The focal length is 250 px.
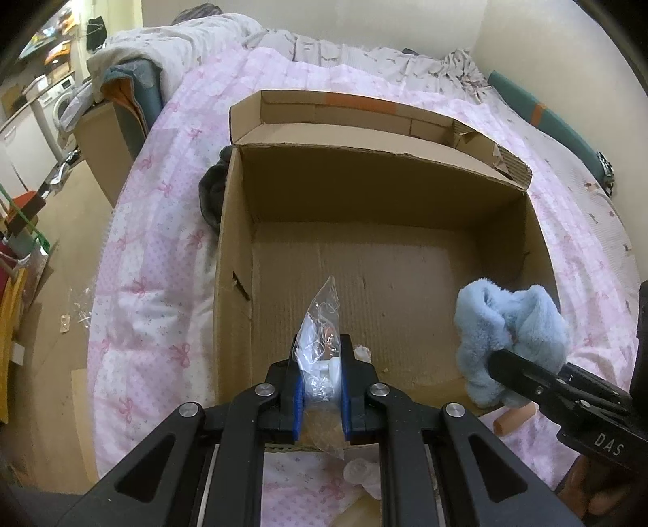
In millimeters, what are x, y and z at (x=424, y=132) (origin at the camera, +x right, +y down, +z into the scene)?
(156, -216, 309)

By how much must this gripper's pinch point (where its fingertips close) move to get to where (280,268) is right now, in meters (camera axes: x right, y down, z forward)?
(-0.038, -0.042, 0.104)

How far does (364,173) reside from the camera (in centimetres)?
18.3

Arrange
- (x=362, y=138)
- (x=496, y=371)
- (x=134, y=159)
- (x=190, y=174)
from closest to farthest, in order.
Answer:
(x=496, y=371), (x=362, y=138), (x=190, y=174), (x=134, y=159)

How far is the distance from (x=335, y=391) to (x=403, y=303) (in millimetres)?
169

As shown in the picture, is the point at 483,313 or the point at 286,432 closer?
the point at 286,432

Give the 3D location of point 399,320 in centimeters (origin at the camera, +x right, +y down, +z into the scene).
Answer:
(7.6, 4.3, 23.2)

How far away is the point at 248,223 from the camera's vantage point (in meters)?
0.208

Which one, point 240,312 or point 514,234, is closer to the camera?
point 240,312

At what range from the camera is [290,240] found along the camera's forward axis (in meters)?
0.244

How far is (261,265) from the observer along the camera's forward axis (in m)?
0.233

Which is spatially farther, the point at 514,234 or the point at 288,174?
the point at 514,234

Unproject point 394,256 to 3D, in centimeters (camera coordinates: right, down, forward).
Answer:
(7.8, -2.1, 25.5)

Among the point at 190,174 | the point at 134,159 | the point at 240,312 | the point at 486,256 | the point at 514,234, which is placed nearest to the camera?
the point at 240,312

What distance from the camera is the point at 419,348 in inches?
8.82

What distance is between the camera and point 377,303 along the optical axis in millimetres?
235

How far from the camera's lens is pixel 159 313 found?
0.684 feet

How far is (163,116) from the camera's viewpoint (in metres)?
0.296

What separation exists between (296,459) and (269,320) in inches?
4.89

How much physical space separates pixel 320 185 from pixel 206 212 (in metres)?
0.135

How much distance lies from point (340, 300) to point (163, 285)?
0.602 ft

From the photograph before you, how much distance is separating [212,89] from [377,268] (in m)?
0.473

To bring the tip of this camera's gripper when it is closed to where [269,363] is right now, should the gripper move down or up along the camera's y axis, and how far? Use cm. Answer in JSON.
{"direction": "down", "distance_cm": 4.0}

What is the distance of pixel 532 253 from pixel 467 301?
6.23 inches

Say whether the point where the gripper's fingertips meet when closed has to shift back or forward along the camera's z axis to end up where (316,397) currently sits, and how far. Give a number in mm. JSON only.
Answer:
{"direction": "back", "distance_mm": 42}

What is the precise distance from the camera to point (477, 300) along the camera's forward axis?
117 mm

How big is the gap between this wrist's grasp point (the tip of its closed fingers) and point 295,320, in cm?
9.3
